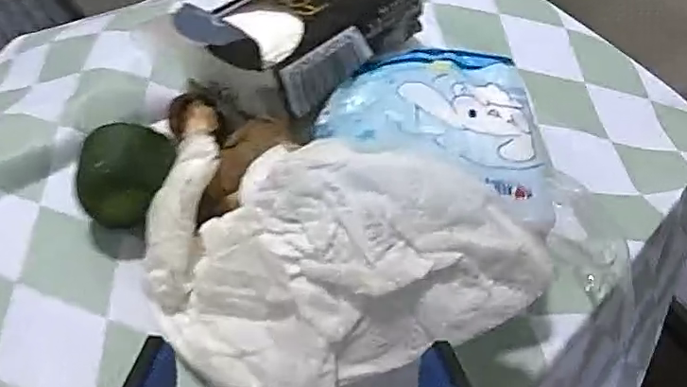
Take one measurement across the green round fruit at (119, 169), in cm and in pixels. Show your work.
Actual span ≈ 3.2 cm
Edges: (95, 224), (141, 124)
Apparent span = √((141 − 95)² + (224 − 124)²) = 110 px
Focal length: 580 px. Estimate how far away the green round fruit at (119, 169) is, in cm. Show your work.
Distance from the camera = focal length × actual span ÷ apparent span = 580 × 3.2 ÷ 110 = 16.9 cm
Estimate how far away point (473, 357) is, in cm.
14.3
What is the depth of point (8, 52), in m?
0.265
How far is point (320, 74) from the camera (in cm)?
16.6
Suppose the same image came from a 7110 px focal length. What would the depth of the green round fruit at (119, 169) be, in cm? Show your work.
Distance from the camera = focal length × actual span ÷ apparent span = 7110 × 3.2 ÷ 110 = 206.8 cm
